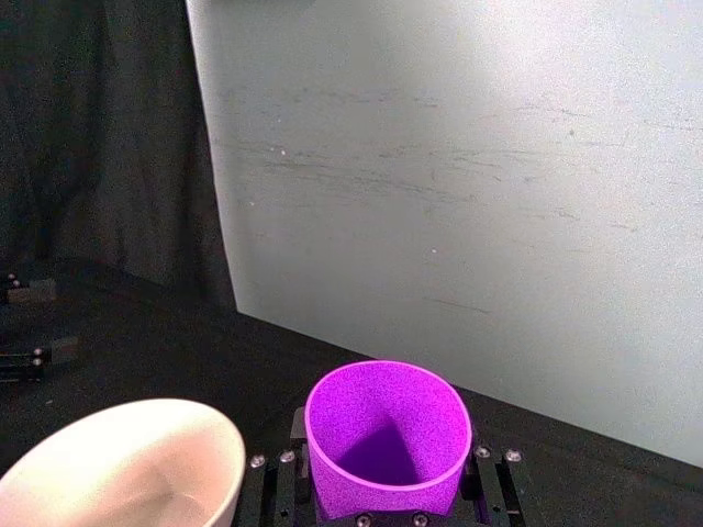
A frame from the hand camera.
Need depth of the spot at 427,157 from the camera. roughly 70.7 centimeters
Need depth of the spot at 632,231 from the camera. roughly 59.4 centimeters
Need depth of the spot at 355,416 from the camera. roughly 16.2 centimeters
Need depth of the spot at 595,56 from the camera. roughly 55.6 centimeters
